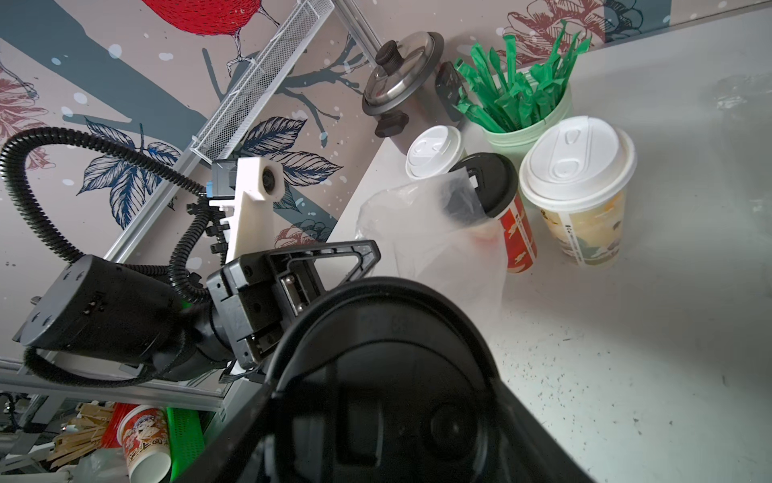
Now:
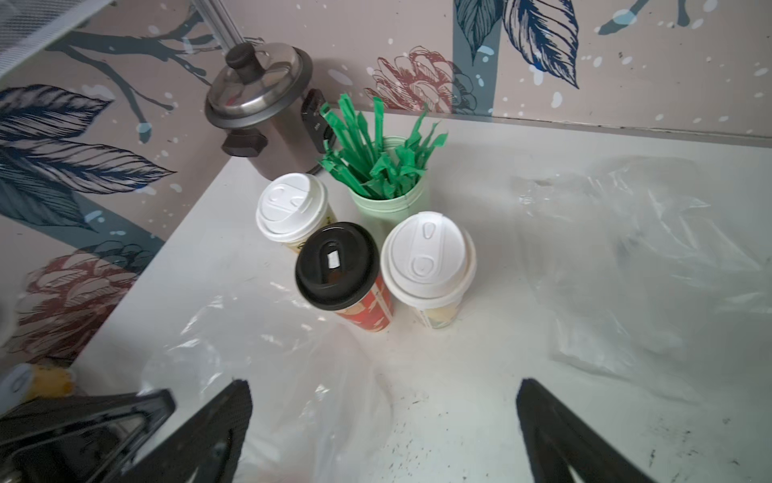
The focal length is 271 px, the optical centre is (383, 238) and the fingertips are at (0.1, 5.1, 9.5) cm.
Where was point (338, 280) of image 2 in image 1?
[478, 196]
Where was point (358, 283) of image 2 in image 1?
[497, 197]
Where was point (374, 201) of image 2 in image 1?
[510, 133]
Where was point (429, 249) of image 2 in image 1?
[573, 152]
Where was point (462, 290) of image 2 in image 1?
[619, 186]
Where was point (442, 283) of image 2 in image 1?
[591, 178]
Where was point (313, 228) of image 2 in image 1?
[452, 164]
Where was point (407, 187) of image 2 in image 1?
[546, 108]
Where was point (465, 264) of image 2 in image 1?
[620, 158]
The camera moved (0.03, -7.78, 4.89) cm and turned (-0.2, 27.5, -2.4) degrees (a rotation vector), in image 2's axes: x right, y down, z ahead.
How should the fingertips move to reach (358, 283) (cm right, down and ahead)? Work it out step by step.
In image 1: (497, 197)
Lens distortion: small, but non-square pixels can throw off triangulation
Depth by eye ~ 25.6 cm
Right of the camera ~ -2.4 cm
Down from the camera ~ 3.9 cm
From the fingertips = (right, down, depth) - fingertips = (-2.4, 3.9, 25.6) - (0.1, 5.1, 9.5) = (-2.5, -1.2, 16.1) cm
Would the fingertips close on that exact spot? no
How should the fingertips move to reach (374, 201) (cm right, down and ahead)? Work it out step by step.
In image 1: (510, 133)
Lens distortion: small, but non-square pixels can throw off triangulation
Depth by eye ~ 32.1 cm
Right of the camera ~ -1.1 cm
Down from the camera ~ -4.2 cm
From the fingertips = (right, down, depth) - fingertips = (-1.1, -4.2, 32.1) - (0.1, 5.1, 9.5) = (-1.2, -9.3, 22.6) cm
Would the fingertips close on that exact spot? no
